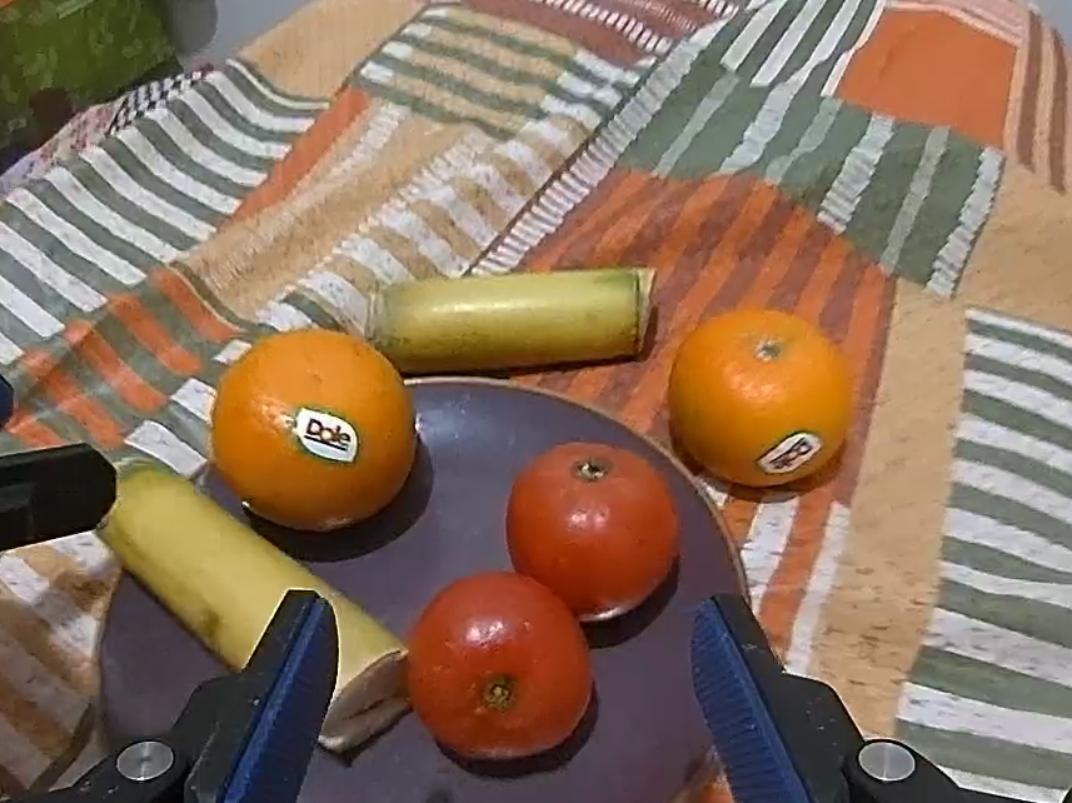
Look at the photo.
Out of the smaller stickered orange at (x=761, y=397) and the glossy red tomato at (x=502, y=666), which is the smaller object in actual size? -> The glossy red tomato.
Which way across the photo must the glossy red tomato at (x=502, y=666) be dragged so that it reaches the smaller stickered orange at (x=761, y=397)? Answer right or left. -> Right.
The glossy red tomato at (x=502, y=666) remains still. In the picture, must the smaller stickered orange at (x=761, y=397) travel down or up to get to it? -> Down.
